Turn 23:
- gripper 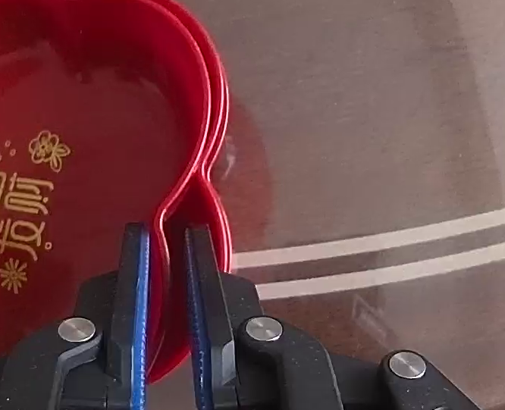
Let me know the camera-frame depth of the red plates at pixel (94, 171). 171 millimeters.
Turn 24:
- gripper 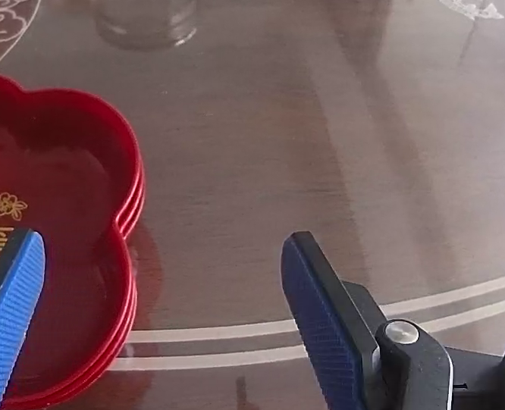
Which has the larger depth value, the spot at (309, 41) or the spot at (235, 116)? The spot at (309, 41).
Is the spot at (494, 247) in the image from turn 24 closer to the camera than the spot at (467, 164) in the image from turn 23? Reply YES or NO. NO.
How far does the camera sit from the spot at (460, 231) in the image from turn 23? 175 millimeters.
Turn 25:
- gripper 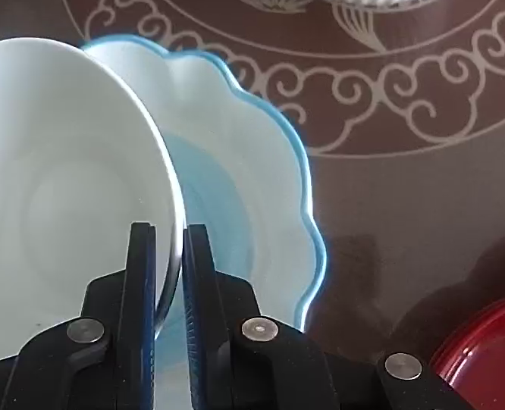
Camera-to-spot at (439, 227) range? 204 millimeters.
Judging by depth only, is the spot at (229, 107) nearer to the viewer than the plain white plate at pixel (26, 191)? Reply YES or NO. NO.
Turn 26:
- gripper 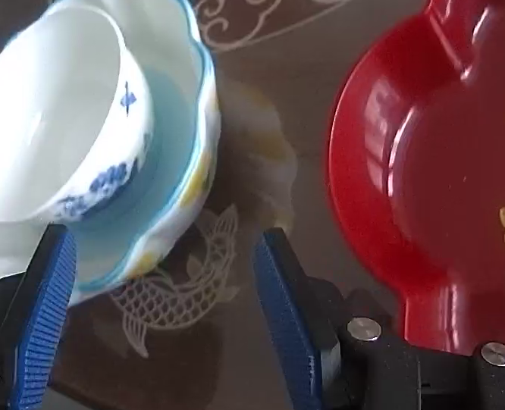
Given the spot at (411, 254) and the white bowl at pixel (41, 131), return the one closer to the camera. The spot at (411, 254).
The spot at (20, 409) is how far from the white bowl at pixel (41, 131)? 176 millimeters.
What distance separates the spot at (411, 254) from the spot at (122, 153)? 115 millimeters.
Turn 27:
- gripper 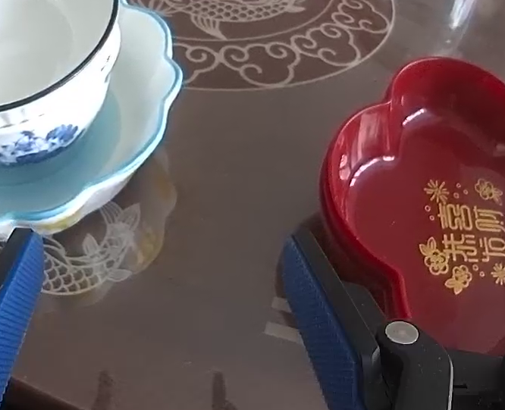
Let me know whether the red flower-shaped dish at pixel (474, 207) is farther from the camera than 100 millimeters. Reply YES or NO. YES.
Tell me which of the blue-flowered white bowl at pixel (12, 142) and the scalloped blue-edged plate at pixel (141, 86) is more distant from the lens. The scalloped blue-edged plate.
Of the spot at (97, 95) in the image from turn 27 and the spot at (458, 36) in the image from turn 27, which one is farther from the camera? The spot at (458, 36) in the image from turn 27.
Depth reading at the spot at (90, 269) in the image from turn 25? 160 millimeters.
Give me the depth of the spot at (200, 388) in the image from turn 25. 80 millimeters.
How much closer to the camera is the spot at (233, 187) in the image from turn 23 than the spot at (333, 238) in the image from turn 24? 52 millimeters.
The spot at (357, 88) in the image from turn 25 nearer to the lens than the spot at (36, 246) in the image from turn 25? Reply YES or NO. NO.
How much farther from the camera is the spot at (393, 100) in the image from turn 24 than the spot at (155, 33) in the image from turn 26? 77 millimeters.
